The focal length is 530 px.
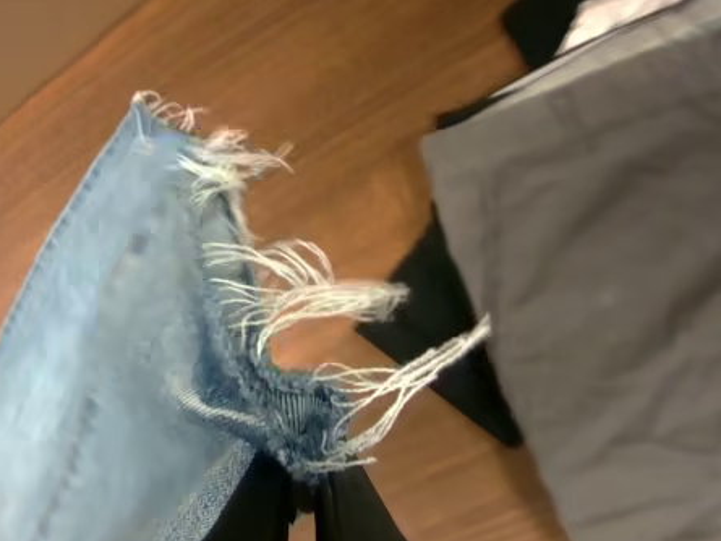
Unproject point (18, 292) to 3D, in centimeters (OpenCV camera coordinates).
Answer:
(-34.7, 2.3, 49.6)

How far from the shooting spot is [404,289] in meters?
0.41

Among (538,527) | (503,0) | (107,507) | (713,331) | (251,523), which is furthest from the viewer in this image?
(107,507)

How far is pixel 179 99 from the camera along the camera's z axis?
1.565ft

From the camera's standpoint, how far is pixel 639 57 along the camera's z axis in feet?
1.25

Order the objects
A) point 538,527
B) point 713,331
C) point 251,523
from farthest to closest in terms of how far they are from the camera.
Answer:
point 538,527, point 713,331, point 251,523

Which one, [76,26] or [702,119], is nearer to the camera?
[702,119]

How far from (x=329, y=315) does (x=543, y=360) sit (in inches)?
6.36

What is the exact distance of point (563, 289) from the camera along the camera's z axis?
366 mm

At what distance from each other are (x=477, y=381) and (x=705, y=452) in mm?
137

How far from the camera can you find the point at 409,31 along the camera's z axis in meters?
0.44

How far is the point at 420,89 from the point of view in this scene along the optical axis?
1.414ft

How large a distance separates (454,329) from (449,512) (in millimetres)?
135

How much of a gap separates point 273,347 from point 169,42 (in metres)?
0.31

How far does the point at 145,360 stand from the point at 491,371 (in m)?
0.30

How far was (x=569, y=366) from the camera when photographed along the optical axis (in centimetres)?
36.0

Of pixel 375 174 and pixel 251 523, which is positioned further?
pixel 375 174

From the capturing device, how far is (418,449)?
406 mm

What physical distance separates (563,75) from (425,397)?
256 mm

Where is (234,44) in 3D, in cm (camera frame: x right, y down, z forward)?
(-11.7, -20.8, 47.0)

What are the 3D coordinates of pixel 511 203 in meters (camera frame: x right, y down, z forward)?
(0.103, -0.047, 0.379)

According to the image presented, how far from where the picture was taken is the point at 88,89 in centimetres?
50.0
